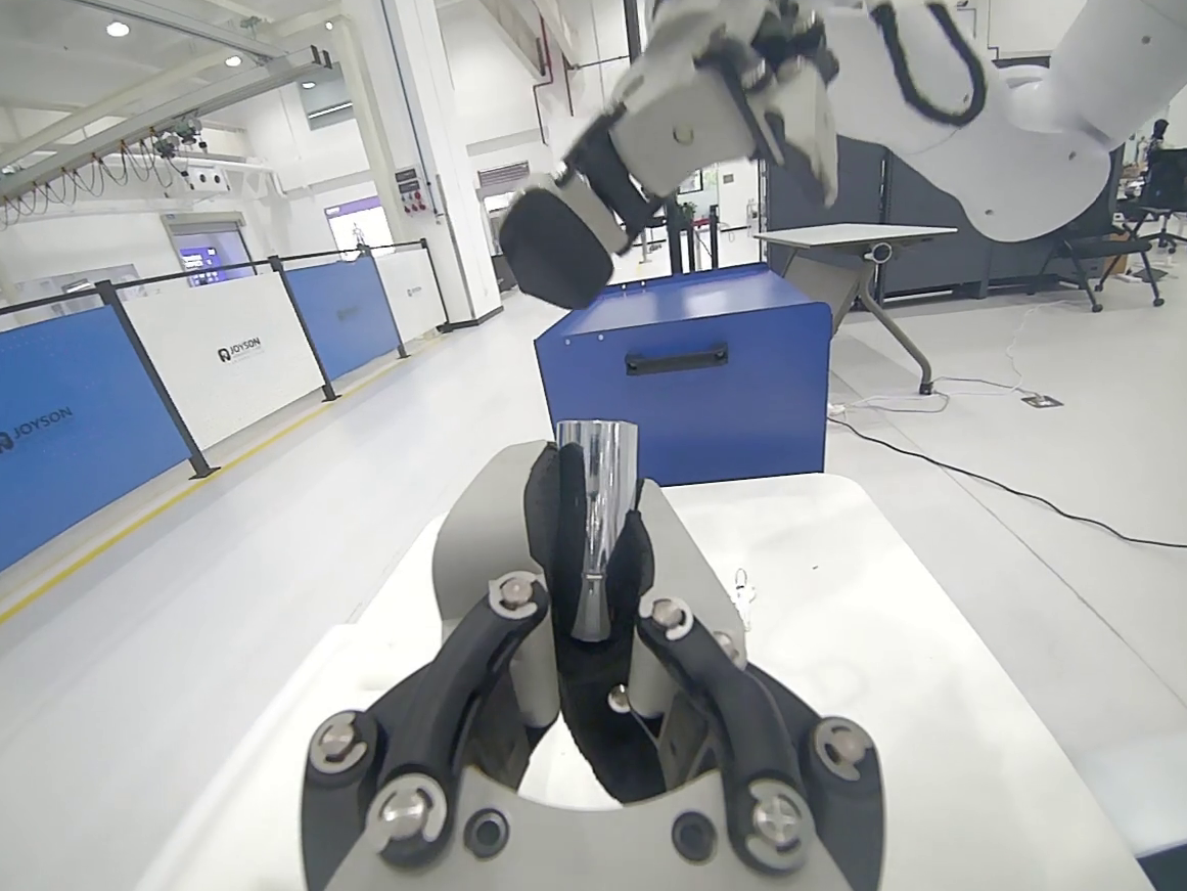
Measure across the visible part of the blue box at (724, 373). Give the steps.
Physical size: about 39.9 cm
Endpoints: (545, 390), (827, 364)
Apparent size = sqrt((827 - 545)^2 + (390 - 364)^2) = 283 px
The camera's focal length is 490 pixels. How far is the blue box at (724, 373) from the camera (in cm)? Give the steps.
Distance from the camera = focal length * physical size / apparent size = 490 * 39.9 / 283 = 69.1 cm
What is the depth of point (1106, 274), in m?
3.390
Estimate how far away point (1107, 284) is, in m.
3.476
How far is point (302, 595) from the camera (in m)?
1.674
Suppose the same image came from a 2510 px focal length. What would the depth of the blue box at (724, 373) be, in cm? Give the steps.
Distance from the camera = focal length * physical size / apparent size = 2510 * 39.9 / 283 = 353.9 cm
